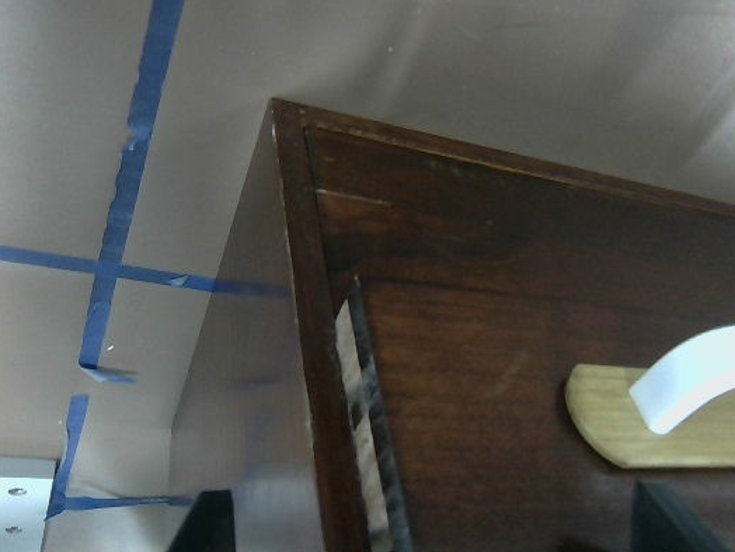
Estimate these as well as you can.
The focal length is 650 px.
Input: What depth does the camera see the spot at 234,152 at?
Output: The depth is 27.8 centimeters.
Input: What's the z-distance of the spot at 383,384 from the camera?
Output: About 17.1 centimeters from the camera.
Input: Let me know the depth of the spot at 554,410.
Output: Depth: 18.8 centimeters.
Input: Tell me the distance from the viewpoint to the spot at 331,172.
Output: It's about 23.5 centimeters away.
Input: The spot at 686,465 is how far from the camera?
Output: Maybe 18.8 centimeters.
